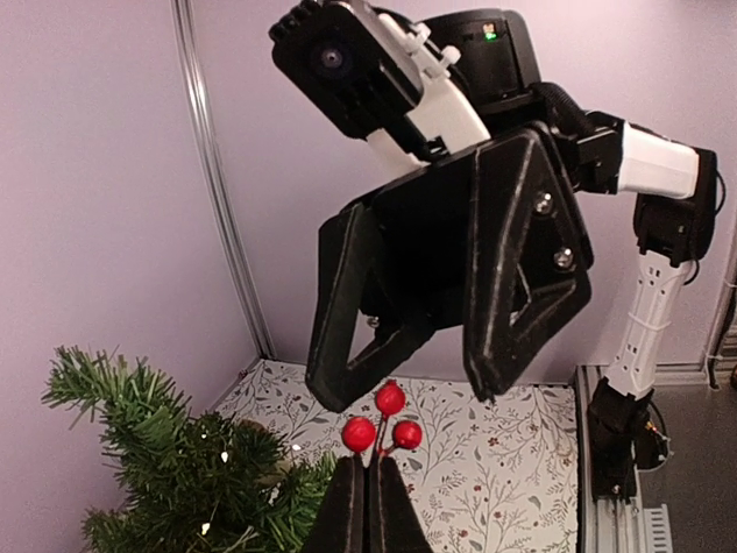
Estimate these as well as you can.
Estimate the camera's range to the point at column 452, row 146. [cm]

Approximately 15.6cm.

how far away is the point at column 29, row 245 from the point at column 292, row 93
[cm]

Approximately 52.2cm.

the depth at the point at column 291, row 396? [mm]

Approximately 792mm.

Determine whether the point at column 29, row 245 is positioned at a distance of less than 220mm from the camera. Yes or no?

No.

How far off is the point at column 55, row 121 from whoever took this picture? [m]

Approximately 0.454m.

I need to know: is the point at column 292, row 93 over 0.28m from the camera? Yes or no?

Yes.

